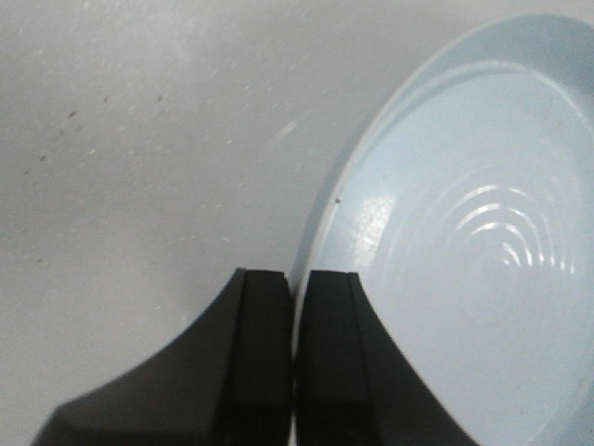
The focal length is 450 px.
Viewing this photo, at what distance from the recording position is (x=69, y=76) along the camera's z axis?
16.1 centimetres

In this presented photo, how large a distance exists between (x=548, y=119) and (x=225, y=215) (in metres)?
0.13

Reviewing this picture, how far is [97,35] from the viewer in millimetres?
162

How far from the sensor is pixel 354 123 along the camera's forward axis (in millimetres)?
188

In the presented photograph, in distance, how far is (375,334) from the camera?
9.0 centimetres

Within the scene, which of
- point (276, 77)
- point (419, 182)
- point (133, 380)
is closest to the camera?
point (133, 380)

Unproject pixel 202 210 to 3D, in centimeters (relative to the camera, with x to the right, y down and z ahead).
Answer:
(-3.7, 0.3, 17.5)

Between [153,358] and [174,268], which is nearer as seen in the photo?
[153,358]

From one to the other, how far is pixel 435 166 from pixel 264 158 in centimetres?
6.5

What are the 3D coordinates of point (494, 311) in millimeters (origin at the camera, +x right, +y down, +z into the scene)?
(75, 42, 174)

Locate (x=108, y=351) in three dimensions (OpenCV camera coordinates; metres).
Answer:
(-0.070, 0.055, 0.170)

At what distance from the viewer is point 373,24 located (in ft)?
0.61

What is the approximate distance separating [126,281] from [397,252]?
99 mm

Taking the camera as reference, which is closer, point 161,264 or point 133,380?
point 133,380

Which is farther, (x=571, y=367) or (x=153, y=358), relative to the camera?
(x=571, y=367)

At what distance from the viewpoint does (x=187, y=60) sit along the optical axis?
0.17m

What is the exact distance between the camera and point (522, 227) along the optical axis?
17.5cm

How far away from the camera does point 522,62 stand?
164 millimetres

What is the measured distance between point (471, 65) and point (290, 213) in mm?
85

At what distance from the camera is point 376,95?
0.622 feet

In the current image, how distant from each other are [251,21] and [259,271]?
0.11 m

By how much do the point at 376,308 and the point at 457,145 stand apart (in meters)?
0.06

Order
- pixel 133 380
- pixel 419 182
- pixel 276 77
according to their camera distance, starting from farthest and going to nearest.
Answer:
1. pixel 276 77
2. pixel 419 182
3. pixel 133 380
